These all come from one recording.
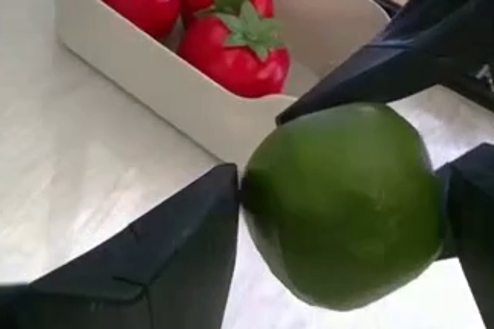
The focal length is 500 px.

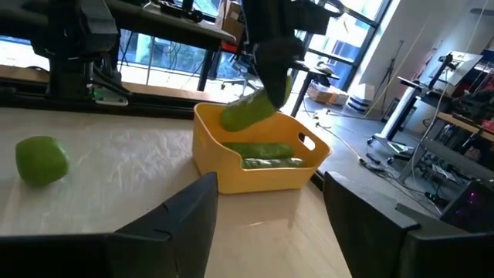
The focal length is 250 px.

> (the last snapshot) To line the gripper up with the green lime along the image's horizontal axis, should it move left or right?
Left
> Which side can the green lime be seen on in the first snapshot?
Right
